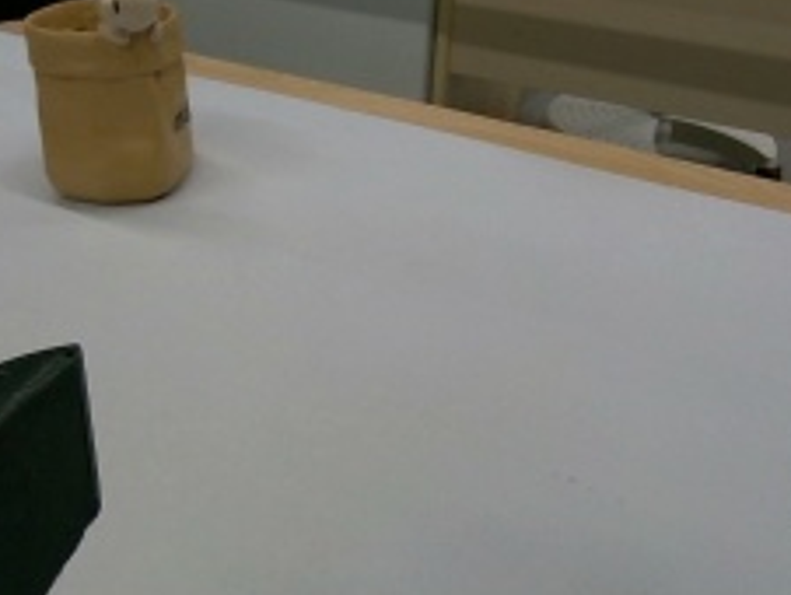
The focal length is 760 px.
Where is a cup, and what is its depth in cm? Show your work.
Pixel: (113, 99)
Opposite edges: (104, 35), (117, 202)
Size in pixels = sqrt((117 - 104)^2 + (202 - 35)^2) = 168 px
True size ≈ 7.3 cm
Depth = focal length * true size / size in pixels = 760 * 7.3 / 168 = 33.0 cm
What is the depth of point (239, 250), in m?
0.33
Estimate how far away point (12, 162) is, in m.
0.39
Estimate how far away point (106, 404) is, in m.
0.24
